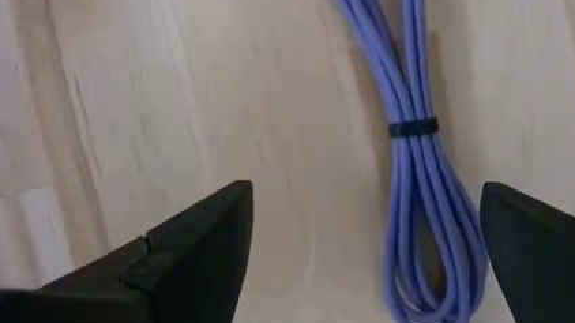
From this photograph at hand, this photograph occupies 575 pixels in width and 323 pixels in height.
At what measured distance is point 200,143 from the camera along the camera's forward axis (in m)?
0.141

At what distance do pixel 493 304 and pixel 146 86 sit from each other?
0.138 m

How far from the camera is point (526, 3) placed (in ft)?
0.499

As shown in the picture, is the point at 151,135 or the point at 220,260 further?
the point at 151,135

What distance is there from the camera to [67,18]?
137mm

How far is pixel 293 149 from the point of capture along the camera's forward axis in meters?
0.144

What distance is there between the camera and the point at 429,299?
0.465 ft

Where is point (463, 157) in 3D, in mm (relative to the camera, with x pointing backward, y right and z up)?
(-150, 62, 1)

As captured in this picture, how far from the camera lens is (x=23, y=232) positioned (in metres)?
0.137

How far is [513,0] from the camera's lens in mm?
152

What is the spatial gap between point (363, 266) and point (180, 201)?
6.3 centimetres

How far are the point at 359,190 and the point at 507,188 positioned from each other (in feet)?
0.179

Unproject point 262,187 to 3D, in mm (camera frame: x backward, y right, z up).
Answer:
(-144, -8, -8)

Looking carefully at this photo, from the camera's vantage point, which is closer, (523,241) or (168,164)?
(523,241)

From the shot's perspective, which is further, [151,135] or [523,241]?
[151,135]

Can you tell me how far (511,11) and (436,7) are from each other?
1.17 inches

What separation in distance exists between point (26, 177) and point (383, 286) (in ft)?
0.372

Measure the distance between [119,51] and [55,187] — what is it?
0.147 ft

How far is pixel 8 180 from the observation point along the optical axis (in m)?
0.136

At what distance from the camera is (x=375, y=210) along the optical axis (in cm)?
14.7

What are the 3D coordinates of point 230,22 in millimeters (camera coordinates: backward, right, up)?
(-142, -18, 45)
